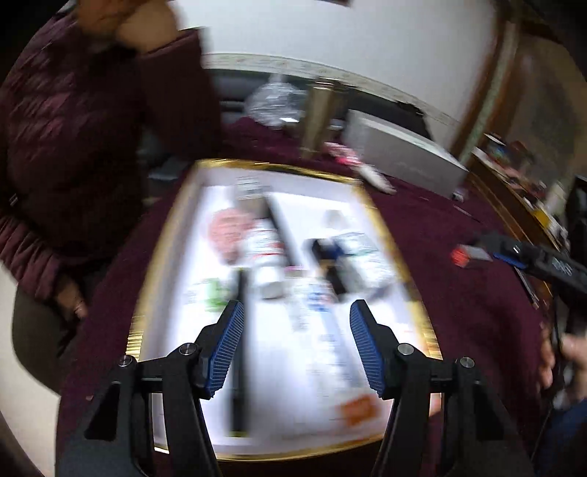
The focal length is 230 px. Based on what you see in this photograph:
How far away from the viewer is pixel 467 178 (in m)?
1.163

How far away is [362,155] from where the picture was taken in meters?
0.437

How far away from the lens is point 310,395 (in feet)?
0.474

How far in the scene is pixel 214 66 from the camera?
114.0cm

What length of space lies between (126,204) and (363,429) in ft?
1.583

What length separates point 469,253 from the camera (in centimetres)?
28.9

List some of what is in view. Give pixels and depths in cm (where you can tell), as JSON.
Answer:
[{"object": "gold vase", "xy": [317, 117], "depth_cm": 37.8}, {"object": "black pen", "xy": [239, 367], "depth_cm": 15.0}, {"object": "maroon jacket", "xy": [73, 146]}, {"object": "grey box", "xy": [403, 157], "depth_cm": 42.5}, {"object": "plastic bag", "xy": [275, 100], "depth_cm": 46.1}]

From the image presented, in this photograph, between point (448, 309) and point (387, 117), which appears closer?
point (448, 309)

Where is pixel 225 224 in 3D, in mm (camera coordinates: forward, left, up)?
(214, 68, 23)

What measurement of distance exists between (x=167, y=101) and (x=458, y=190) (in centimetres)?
69.7

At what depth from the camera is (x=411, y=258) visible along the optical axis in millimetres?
287

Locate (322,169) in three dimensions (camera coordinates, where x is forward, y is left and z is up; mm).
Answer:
(410, -54, 149)

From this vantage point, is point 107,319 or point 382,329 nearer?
point 382,329

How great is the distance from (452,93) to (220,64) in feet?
5.989

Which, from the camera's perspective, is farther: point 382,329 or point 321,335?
point 321,335

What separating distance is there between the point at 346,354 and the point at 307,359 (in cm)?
3.5

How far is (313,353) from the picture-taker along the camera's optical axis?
170mm

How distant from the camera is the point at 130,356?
2.45 inches
